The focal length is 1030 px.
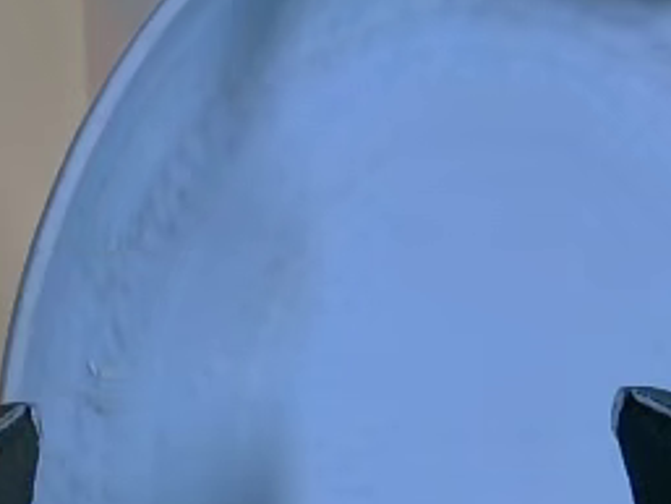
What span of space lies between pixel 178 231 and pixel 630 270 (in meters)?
0.09

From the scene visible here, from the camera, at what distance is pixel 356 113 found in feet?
0.52

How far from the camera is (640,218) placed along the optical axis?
19.0 centimetres

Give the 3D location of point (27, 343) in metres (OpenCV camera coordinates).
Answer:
(-0.034, 0.010, 0.112)

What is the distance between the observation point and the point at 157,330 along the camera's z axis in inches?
5.17

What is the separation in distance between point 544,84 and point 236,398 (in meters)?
0.09

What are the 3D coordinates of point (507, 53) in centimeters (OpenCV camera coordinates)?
(2.9, -3.3, 18.5)

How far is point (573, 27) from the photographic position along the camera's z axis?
7.48 inches

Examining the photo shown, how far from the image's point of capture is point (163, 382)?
13.0cm

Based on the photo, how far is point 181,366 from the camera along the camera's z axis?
0.436ft

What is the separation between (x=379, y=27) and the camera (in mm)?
160

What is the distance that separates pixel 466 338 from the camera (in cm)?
16.2

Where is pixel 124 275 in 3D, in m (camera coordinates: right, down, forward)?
(-0.026, 0.003, 0.127)

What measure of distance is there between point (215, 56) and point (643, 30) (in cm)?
9.4

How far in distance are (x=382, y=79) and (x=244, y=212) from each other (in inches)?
1.35

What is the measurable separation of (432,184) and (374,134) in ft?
0.05

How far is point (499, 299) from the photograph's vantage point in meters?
0.17
